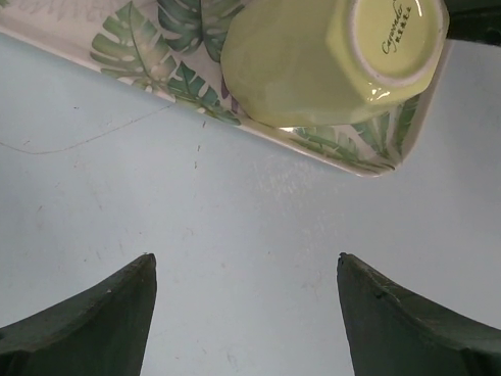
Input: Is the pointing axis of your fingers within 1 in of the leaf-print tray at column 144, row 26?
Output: no
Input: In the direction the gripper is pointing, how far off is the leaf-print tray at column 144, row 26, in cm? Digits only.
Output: 15.2
